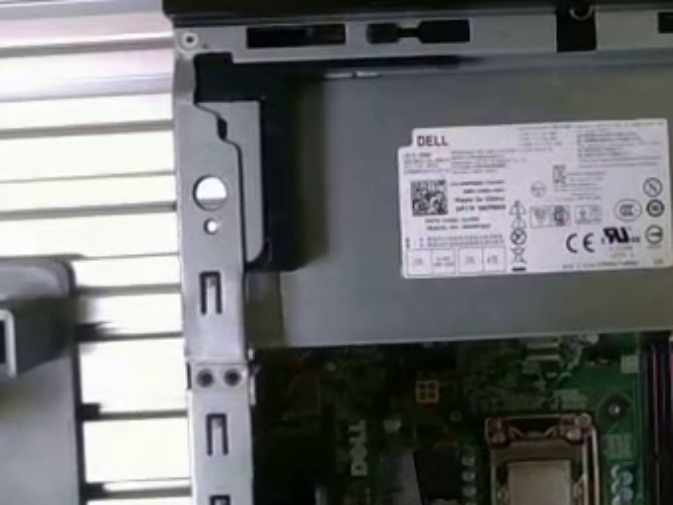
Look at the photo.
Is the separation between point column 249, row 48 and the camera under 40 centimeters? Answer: yes
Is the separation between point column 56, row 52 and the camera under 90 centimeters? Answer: yes
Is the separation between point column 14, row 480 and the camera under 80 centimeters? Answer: yes
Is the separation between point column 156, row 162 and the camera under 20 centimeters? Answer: no
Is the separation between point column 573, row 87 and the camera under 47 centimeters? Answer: yes
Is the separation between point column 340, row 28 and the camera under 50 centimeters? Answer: yes
